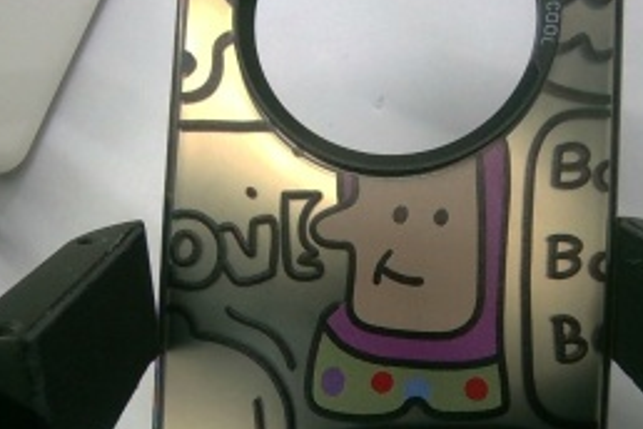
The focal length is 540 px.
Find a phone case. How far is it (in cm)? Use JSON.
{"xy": [385, 362], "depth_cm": 8.5}
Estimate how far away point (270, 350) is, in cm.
8.7
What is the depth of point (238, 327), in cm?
8.8
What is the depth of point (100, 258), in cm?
7.7
